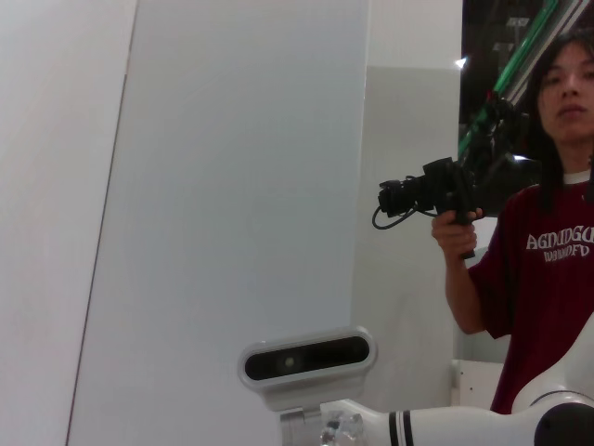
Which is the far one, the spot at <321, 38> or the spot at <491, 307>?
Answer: spot at <491, 307>
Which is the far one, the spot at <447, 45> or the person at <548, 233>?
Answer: spot at <447, 45>
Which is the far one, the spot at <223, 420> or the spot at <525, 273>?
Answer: spot at <525, 273>
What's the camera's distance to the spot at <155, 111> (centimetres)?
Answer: 91.0
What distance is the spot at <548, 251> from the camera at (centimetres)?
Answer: 102.9
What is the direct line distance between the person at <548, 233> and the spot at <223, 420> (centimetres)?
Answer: 66.9
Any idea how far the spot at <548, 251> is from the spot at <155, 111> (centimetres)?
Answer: 72.9
